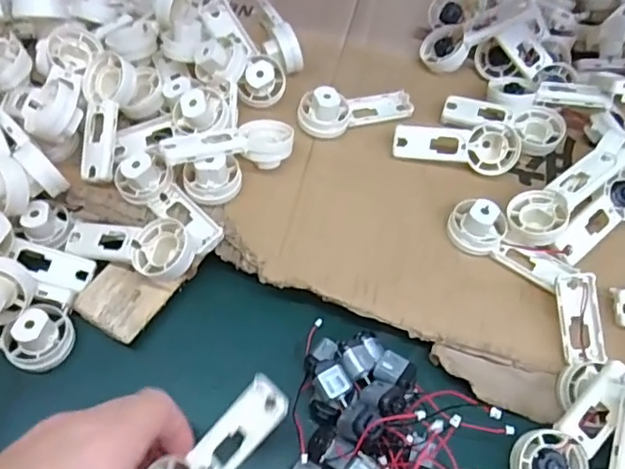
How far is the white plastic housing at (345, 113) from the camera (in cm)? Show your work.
Opposite edges: (297, 109), (410, 116)
Physical size ~ 8.9 cm
Size in pixels = sqrt((410 - 297)**2 + (116 - 109)**2) = 113 px
Focal length ~ 570 px
Depth = focal length * physical size / size in pixels = 570 * 8.9 / 113 = 44.9 cm
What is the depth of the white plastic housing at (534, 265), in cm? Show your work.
Opposite edges: (453, 207), (554, 290)
Physical size ~ 8.9 cm
Size in pixels = sqrt((554 - 453)**2 + (290 - 207)**2) = 131 px
Depth = focal length * physical size / size in pixels = 570 * 8.9 / 131 = 38.7 cm
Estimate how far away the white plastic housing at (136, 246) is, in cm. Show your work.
Opposite edges: (75, 223), (193, 261)
Physical size ~ 8.1 cm
Size in pixels = sqrt((193 - 75)**2 + (261 - 223)**2) = 124 px
Depth = focal length * physical size / size in pixels = 570 * 8.1 / 124 = 37.2 cm
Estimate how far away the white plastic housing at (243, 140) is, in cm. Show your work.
Opposite edges: (158, 144), (293, 144)
Physical size ~ 9.5 cm
Size in pixels = 293 - 158 = 135 px
Depth = focal length * physical size / size in pixels = 570 * 9.5 / 135 = 40.1 cm
